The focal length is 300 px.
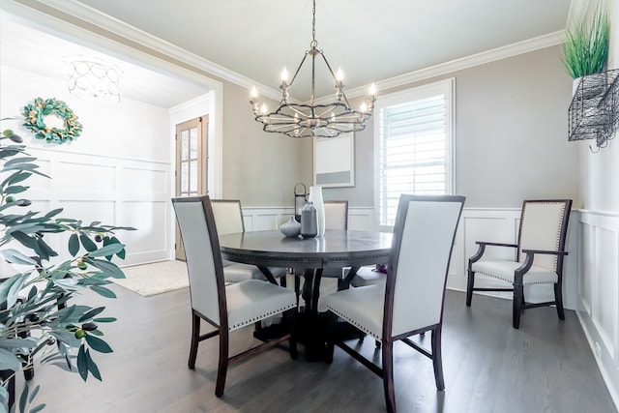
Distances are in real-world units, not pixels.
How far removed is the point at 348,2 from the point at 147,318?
3116mm

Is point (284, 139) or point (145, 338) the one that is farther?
point (284, 139)

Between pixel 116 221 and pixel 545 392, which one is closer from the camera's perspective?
pixel 545 392

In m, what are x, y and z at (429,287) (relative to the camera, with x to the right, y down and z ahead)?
(0.60, 0.40, 1.47)

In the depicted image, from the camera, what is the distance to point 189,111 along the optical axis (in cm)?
489

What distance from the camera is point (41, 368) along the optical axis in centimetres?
178

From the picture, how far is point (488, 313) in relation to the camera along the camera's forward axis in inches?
104

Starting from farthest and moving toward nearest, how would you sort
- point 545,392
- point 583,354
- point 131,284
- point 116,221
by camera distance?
point 116,221 → point 131,284 → point 583,354 → point 545,392

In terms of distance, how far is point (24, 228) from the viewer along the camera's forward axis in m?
0.57

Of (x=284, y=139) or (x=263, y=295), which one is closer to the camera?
(x=263, y=295)

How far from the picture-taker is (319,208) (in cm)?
226

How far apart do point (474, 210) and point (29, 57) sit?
524cm

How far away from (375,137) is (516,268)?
2.22 m

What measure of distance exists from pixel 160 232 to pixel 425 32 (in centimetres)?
480

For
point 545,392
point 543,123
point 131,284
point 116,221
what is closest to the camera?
point 545,392

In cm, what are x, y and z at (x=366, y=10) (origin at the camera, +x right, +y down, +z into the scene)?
(47, -164, 247)

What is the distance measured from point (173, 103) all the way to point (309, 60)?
2.74 meters

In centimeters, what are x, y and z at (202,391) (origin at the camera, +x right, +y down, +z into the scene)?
(-56, 97, 155)

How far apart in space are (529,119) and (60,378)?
4259 mm

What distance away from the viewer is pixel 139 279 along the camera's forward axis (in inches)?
151

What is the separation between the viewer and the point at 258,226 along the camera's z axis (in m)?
4.13

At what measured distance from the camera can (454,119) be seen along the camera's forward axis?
132 inches

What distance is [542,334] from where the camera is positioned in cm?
221
